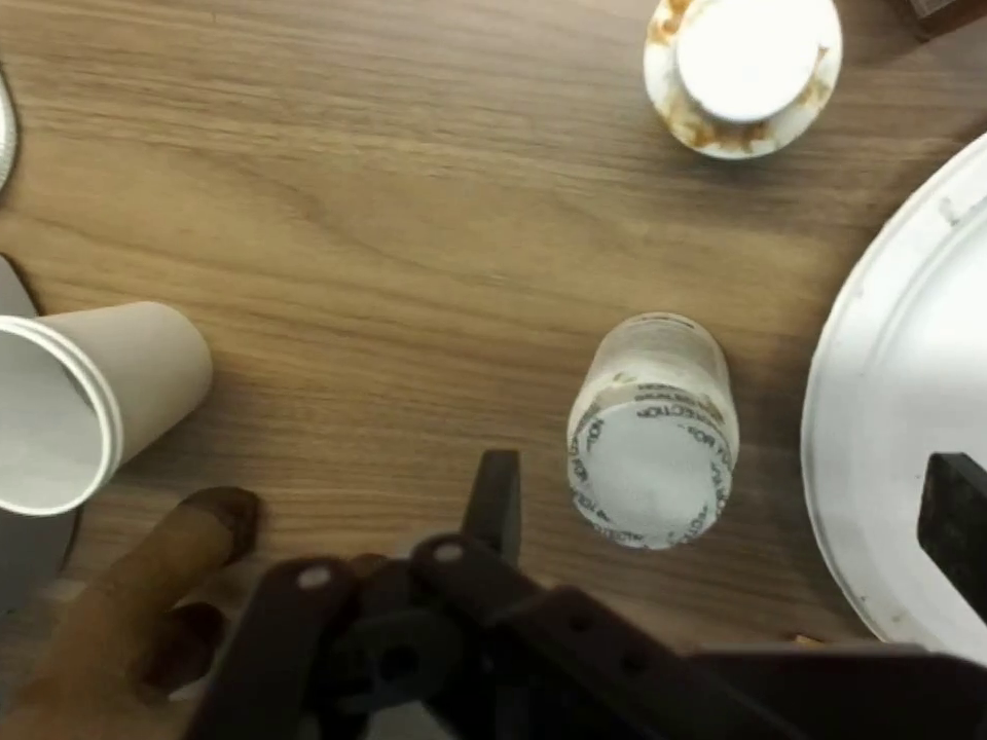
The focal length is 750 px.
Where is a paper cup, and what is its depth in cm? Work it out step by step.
Location: (55, 392)
Edge pixels: (59, 315), (75, 506)
Size in the image = sqrt((75 - 59)^2 + (506 - 315)^2) = 192 px
Actual size ≈ 5.8 cm
Distance from the camera = focal length * actual size / size in the image = 750 * 5.8 / 192 = 22.7 cm
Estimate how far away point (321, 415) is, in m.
0.28
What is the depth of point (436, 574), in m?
0.11
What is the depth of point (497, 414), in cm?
27.2
